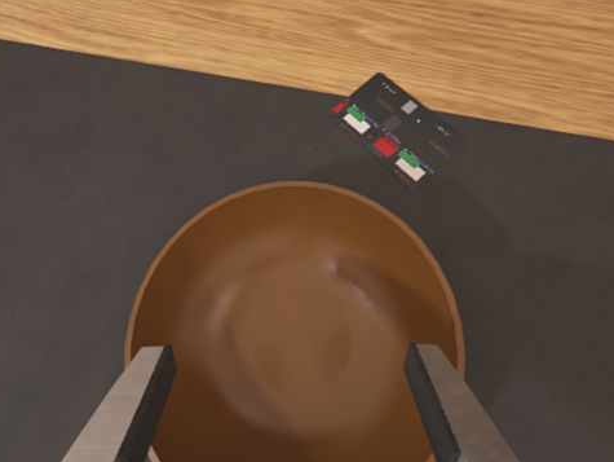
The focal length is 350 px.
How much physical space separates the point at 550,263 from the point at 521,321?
4.0 cm

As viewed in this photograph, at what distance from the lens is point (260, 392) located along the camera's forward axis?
20.1 cm

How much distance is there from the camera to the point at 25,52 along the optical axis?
31.9 cm

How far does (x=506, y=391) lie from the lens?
0.632 ft

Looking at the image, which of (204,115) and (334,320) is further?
(204,115)

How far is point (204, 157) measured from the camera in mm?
261

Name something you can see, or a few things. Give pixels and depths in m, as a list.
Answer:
- bowl (294, 341): 0.209 m
- card (397, 130): 0.250 m

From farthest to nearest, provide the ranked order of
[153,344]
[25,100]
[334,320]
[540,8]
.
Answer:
[25,100]
[540,8]
[334,320]
[153,344]

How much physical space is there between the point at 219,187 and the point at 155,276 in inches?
3.57

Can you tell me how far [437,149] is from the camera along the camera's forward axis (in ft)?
0.792

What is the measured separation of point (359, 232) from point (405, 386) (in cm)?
8.5

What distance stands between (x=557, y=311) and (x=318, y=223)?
5.76 inches

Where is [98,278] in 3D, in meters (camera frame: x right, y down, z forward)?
(-0.147, 0.034, 0.240)

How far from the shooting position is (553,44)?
0.260 metres

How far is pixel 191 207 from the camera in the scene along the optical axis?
0.817 feet

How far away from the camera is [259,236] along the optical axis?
21.4cm

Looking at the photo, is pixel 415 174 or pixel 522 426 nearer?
pixel 522 426

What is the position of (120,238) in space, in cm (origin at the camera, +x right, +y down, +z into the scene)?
(-13.6, 0.6, 24.8)
